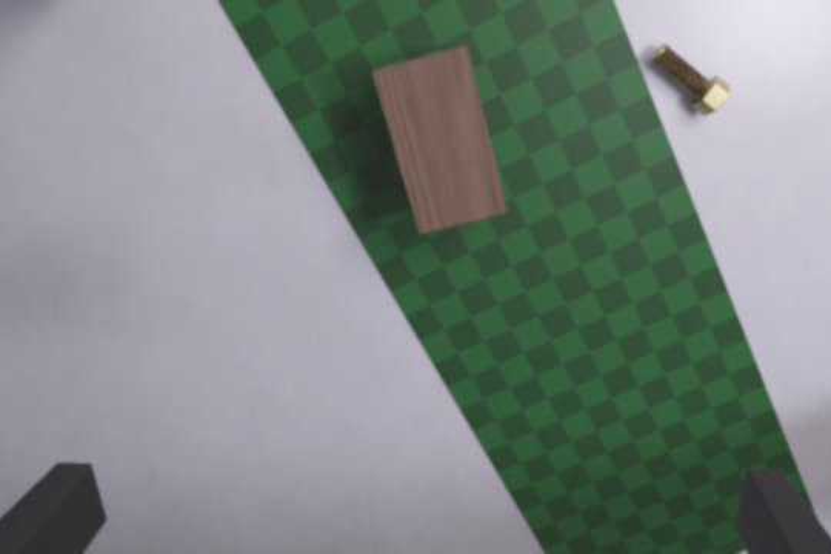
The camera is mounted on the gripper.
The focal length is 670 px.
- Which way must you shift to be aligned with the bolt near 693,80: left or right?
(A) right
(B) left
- A
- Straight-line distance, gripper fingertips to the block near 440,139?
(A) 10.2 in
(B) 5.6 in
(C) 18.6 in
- A
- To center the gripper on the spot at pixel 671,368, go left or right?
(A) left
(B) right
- B
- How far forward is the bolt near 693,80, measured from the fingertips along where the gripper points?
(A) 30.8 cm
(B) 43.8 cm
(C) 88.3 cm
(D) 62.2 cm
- A
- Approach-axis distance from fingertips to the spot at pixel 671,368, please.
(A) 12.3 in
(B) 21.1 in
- A
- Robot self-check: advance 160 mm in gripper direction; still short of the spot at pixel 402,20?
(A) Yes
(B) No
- A
